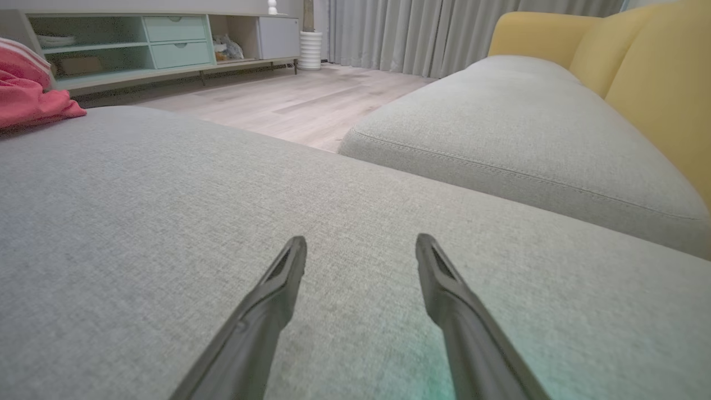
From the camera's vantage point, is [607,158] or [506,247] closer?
[506,247]

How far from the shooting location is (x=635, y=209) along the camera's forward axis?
1.072 feet

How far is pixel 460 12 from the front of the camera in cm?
296.2

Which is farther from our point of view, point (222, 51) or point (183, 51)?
point (222, 51)

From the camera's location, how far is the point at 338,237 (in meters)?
0.153

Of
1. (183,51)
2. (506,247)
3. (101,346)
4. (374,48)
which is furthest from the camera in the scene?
(374,48)

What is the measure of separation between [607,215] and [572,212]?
0.039 meters

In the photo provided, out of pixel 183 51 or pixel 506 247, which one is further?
pixel 183 51

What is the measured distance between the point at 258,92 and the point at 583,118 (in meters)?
2.110

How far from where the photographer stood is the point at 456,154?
41.5 cm

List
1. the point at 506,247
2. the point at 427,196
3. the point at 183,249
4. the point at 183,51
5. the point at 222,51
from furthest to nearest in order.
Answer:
the point at 222,51 → the point at 183,51 → the point at 427,196 → the point at 506,247 → the point at 183,249

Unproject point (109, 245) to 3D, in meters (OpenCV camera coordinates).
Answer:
(-0.127, 0.023, 0.138)

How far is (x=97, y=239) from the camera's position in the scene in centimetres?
14.2

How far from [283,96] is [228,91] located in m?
0.450

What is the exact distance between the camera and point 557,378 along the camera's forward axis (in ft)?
0.299

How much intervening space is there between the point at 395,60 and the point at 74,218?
375.0 centimetres

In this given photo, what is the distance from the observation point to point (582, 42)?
1.835m

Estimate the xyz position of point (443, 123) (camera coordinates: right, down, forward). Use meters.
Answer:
(0.145, -0.124, 0.464)

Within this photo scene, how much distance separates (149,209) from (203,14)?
235.9cm

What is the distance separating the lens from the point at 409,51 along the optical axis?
3.331m

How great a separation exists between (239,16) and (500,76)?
2356mm

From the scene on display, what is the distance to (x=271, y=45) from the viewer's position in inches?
99.60

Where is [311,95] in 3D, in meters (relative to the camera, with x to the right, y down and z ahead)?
(-0.336, -0.806, 2.203)
